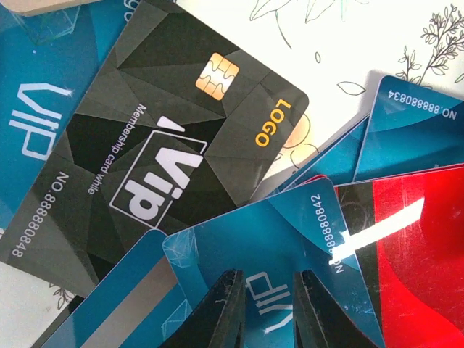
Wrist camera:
Scanning the photo from the right edge inward, does the blue card seen at (270, 239) show up earlier than the black VIP card seen at (187, 116)?
yes

If this photo were mirrored top-to-bottom, would the blue card seen at (270, 239) appear on the left or right of the black VIP card seen at (187, 116)?
right

